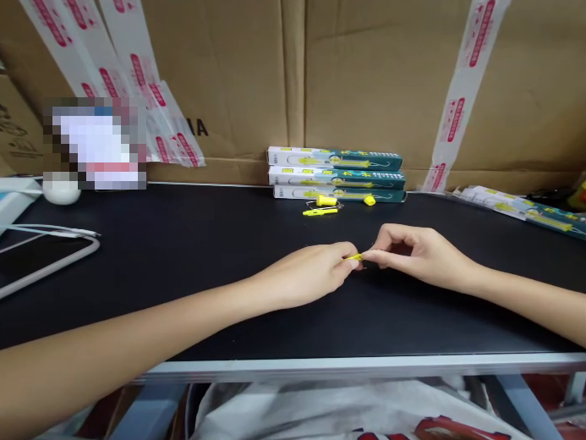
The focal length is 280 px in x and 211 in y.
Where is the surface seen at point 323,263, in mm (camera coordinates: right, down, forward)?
(28, 51, 240)

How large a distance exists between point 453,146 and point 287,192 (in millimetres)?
302

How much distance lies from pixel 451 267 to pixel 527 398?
1.100 feet

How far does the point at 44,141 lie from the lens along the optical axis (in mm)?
486

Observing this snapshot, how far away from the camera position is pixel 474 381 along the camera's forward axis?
0.40m

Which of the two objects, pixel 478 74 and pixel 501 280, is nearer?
pixel 501 280

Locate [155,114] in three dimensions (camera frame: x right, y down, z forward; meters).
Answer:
(-0.199, -0.204, 0.455)

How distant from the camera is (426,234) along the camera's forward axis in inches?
9.84

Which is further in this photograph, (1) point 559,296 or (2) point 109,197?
(2) point 109,197

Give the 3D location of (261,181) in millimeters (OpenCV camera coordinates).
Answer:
(-55, -92, 520)

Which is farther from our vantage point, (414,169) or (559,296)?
(414,169)

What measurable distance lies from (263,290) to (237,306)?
2.3 cm

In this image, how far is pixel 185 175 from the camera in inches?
20.49

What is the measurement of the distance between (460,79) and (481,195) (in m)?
0.24

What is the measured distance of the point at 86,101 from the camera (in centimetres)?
43.3

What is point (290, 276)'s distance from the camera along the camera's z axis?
0.22 metres

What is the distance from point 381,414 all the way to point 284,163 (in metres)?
0.43

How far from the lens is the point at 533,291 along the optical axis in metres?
0.21

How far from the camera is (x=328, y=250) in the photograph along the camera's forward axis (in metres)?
0.26

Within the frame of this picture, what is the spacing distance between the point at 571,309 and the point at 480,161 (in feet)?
1.24

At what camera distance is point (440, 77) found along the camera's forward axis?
38.3 cm
